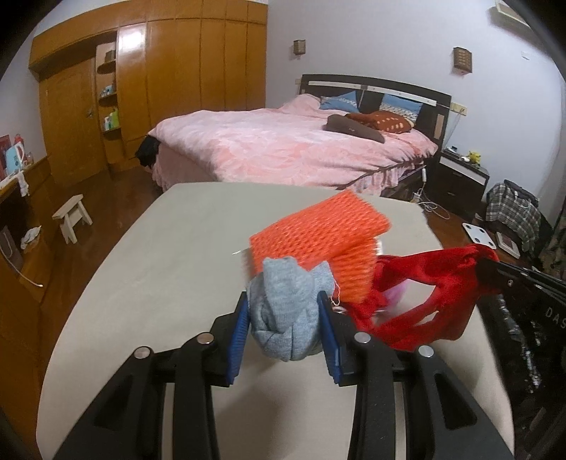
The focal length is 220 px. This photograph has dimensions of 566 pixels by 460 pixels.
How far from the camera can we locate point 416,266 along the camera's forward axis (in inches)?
6.83

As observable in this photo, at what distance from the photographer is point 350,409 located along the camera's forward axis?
0.441 feet

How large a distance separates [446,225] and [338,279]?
1.614 m

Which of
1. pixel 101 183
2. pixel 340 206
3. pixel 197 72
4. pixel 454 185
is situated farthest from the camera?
pixel 197 72

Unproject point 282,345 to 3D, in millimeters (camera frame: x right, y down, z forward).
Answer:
(0, 48, 91)

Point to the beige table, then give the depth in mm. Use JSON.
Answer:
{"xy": [159, 276], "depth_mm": 247}

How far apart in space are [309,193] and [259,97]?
3381 millimetres

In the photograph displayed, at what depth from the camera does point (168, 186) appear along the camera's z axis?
46.53 inches

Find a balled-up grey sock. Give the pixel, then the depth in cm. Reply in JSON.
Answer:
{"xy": [283, 314], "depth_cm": 9.2}

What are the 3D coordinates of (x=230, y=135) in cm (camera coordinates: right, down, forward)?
(-17.5, -35.0, 64.8)

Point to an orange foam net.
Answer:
[318, 241]

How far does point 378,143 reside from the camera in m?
0.910

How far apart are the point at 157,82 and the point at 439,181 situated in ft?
10.743

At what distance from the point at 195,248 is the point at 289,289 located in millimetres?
233

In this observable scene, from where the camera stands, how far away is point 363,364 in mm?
64

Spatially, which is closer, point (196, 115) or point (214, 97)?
point (196, 115)

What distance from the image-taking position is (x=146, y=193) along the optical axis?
1.610m

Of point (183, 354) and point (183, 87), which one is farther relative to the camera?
point (183, 87)

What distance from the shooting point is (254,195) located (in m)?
0.415

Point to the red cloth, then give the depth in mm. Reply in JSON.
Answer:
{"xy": [455, 295], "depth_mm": 134}

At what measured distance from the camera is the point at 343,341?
0.246 feet
